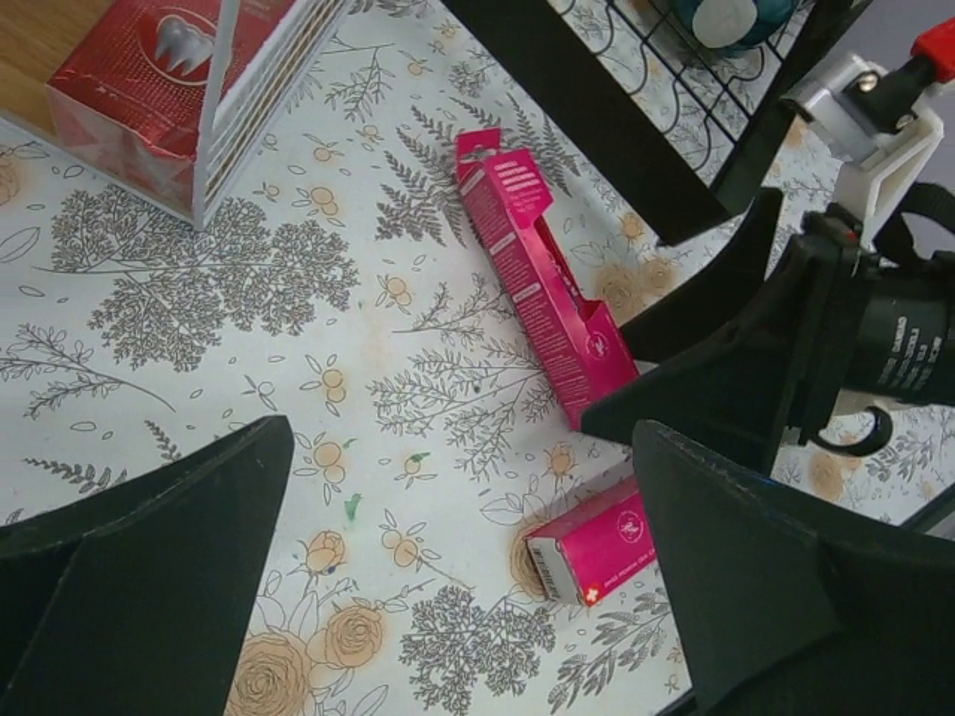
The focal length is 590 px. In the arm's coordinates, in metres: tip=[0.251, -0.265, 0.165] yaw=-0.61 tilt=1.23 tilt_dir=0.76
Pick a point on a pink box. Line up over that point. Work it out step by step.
Pink box: pixel (588, 551)
Spot straight below the gripper: (315, 482)
Error right in the picture ~ 0.126 m
Error up in the picture ~ -0.030 m
Picture right, in the arm's axes = (cos(yaw), sin(yaw)) = (cos(-0.61), sin(-0.61)) = (0.820, -0.573)
Picture up, in the arm's axes = (-sin(yaw), cos(yaw)) = (0.573, 0.820)
Move = error right * picture right + error up * picture up = 0.126 * (0.820, -0.573) + (-0.030) * (0.573, 0.820) = (0.086, -0.097) m
Target = tip + move = (0.251, -0.265) + (0.086, -0.097) = (0.337, -0.362) m
Distance to move = sqrt(0.086**2 + (-0.097)**2) = 0.130 m
Already lined up (within 0.02 m)? 0.130 >= 0.02, so no
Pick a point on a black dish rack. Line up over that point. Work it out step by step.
Black dish rack: pixel (681, 170)
Spot straight below the gripper: (315, 482)
Error right in the picture ~ 0.173 m
Error up in the picture ~ 0.176 m
Picture right, in the arm's axes = (cos(yaw), sin(yaw)) = (cos(-0.61), sin(-0.61)) = (0.820, -0.573)
Picture up, in the arm's axes = (-sin(yaw), cos(yaw)) = (0.573, 0.820)
Move = error right * picture right + error up * picture up = 0.173 * (0.820, -0.573) + 0.176 * (0.573, 0.820) = (0.243, 0.045) m
Target = tip + move = (0.251, -0.265) + (0.243, 0.045) = (0.494, -0.220) m
Distance to move = sqrt(0.243**2 + 0.045**2) = 0.247 m
Already lined up (within 0.02 m)? 0.247 >= 0.02, so no
